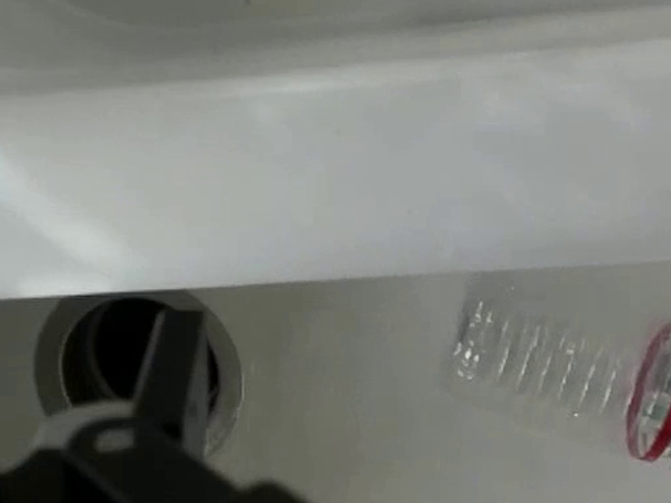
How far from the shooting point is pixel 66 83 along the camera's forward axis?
9.75 inches

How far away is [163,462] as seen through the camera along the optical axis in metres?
0.110

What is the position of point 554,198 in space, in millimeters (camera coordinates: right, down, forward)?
(52, -13, 234)

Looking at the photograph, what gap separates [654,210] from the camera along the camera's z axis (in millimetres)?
233

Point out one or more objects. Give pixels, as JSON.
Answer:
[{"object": "clear bottle", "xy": [548, 362]}]

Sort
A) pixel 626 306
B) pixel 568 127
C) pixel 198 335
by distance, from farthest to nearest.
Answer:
pixel 626 306 > pixel 568 127 > pixel 198 335

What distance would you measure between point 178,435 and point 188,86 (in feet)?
0.429

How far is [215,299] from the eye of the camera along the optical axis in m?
0.502

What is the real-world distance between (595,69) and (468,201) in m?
0.042

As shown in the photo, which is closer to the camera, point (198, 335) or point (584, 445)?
point (198, 335)

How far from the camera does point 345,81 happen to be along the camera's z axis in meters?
0.234

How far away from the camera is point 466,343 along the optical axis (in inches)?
19.35

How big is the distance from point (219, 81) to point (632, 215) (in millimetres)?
104

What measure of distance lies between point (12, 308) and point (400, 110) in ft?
1.127

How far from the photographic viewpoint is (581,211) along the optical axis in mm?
235

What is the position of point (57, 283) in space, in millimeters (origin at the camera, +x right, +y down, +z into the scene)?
(-73, 8, 249)

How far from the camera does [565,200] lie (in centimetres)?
23.4

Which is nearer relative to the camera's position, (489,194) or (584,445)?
(489,194)
